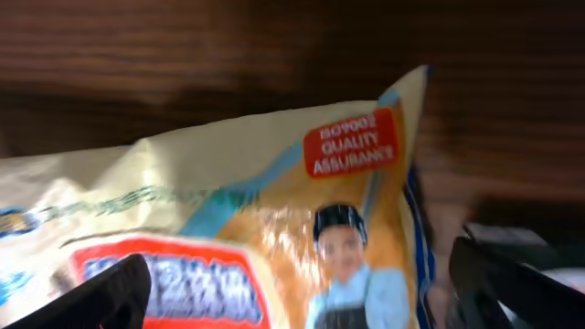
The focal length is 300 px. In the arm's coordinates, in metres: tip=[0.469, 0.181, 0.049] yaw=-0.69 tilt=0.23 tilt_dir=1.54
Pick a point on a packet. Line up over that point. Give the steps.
Packet: pixel (229, 210)
Going straight down, the gripper lands at: (290, 264)
Gap right in the picture: about -0.020 m
Gap up in the picture: about 0.017 m
Picture right, in the arm's axes = (cos(yaw), sin(yaw)) = (cos(-0.69), sin(-0.69)) = (0.771, -0.637)
Picture up, in the arm's axes = (-sin(yaw), cos(yaw)) = (0.637, 0.771)
Move = gap right * picture right + gap up * picture up = -0.020 * (0.771, -0.637) + 0.017 * (0.637, 0.771) = (-0.005, 0.026) m
New position = tip + move = (0.469, 0.181) + (-0.005, 0.026) = (0.464, 0.207) m
Length of the move = sqrt((-0.005)^2 + 0.026^2) = 0.026 m
Lined up before the move (within 0.02 m)? 0.026 >= 0.02, so no
